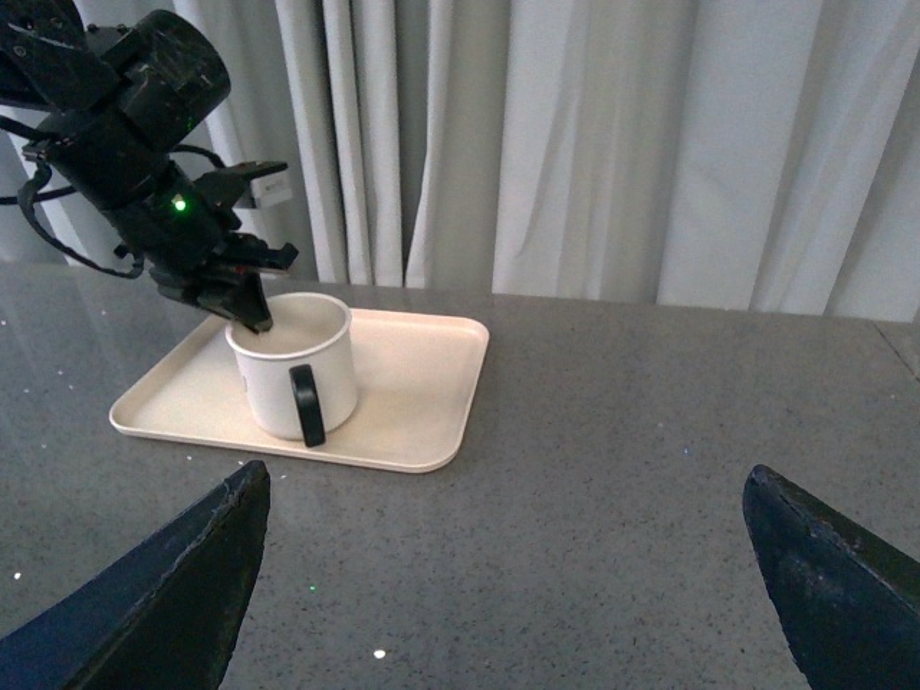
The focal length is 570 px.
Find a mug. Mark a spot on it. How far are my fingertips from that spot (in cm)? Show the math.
Where the fingertips would meet: at (505, 480), depth ≈ 10.0 cm
Mug: at (295, 367), depth ≈ 41.2 cm
Ahead = object depth - fingertip depth = 41.2 - 10.0 = 31.2 cm
Right of the fingertips ≈ -12.7 cm
Down from the fingertips ≈ -1.1 cm
Total distance = sqrt(ahead^2 + right^2 + down^2) = sqrt(31.2^2 + (-12.7)^2 + (-1.1)^2) = 33.7 cm
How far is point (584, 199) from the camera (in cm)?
59.5
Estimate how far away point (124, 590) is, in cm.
6.7
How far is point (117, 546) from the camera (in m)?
0.381
